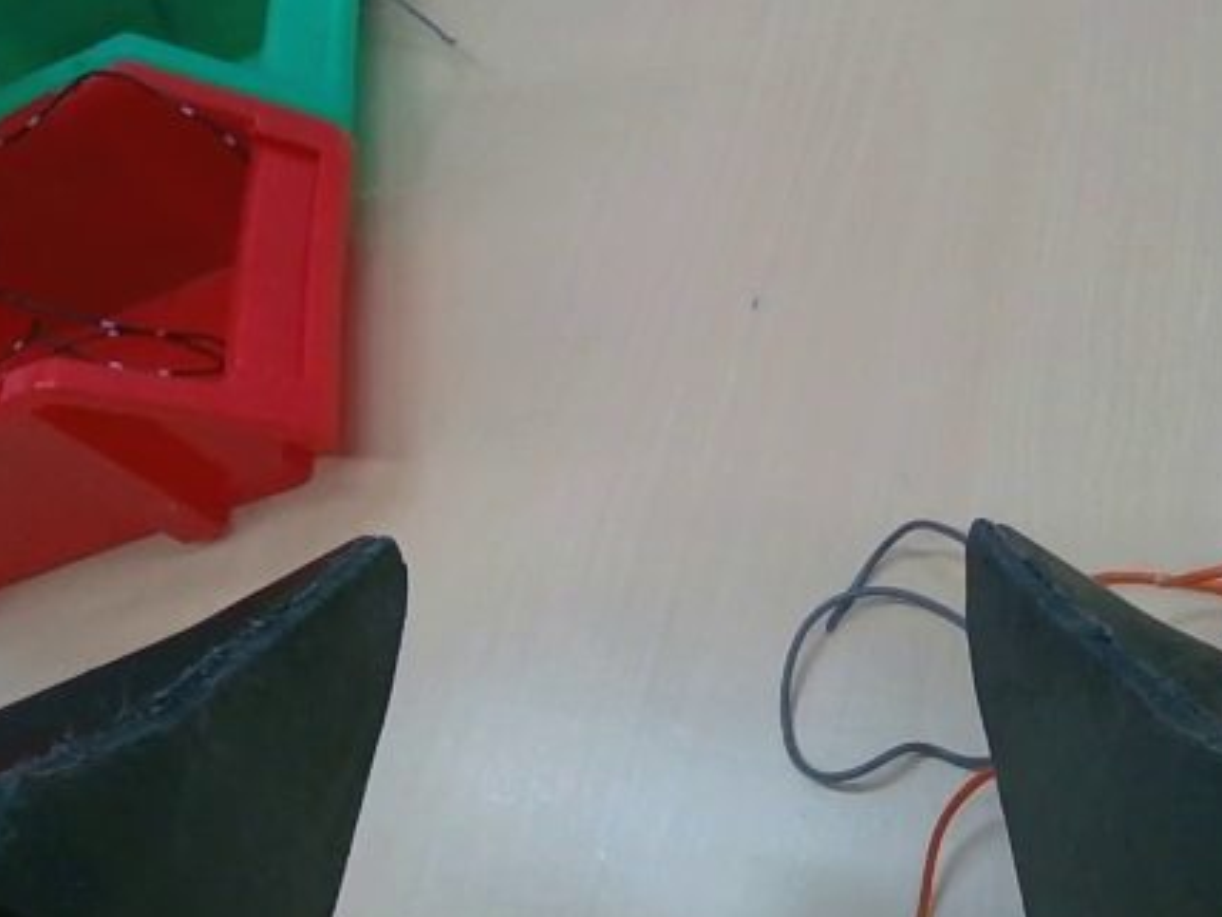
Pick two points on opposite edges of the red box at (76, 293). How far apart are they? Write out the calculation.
Actual size ≈ 13.6 cm
Opposite edges: (76, 84), (76, 556)
Size in pixels = 556 − 84 = 472 px
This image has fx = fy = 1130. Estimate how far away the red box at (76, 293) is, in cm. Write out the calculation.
Depth = focal length × actual size ÷ size in pixels = 1130 × 13.6 ÷ 472 = 32.6 cm
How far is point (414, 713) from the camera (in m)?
0.268
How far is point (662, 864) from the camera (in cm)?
23.0
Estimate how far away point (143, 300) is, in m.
0.380
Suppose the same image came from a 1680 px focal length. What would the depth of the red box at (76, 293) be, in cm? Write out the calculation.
Depth = focal length × actual size ÷ size in pixels = 1680 × 13.6 ÷ 472 = 48.4 cm
